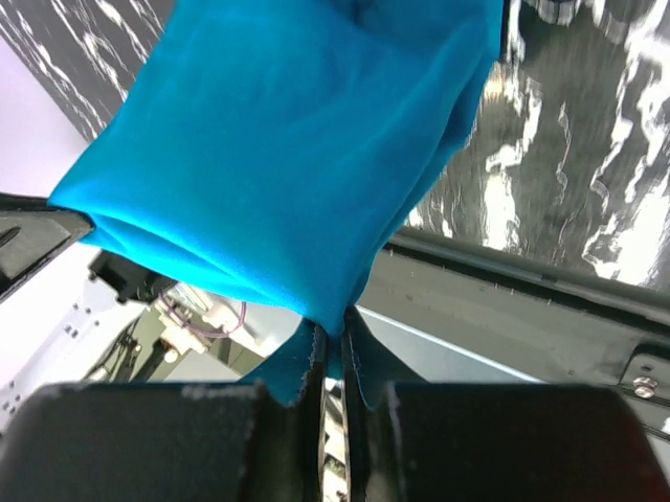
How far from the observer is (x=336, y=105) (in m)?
0.17

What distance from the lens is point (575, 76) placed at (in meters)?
0.18

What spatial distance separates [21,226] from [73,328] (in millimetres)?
305

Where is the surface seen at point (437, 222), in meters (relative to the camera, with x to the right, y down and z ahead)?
(0.074, -0.025, 0.309)

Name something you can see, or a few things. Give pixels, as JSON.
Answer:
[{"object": "cloth", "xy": [293, 158]}]

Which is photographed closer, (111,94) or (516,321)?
(516,321)

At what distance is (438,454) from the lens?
3.1 cm

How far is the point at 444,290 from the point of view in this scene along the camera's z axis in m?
0.37

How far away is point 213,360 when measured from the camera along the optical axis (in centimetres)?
272.9

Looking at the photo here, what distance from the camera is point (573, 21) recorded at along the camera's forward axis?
169mm

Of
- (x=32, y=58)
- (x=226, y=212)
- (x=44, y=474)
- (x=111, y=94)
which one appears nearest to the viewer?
(x=44, y=474)

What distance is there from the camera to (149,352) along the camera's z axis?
143.3 cm

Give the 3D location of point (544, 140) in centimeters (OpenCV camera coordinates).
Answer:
(10.8, -6.0, 21.3)

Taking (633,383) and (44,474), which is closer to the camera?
(44,474)

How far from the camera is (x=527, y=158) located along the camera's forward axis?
0.744 ft

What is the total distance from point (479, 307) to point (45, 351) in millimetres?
486

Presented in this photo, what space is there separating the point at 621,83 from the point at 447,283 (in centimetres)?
20.9

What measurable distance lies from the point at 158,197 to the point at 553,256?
0.786 ft
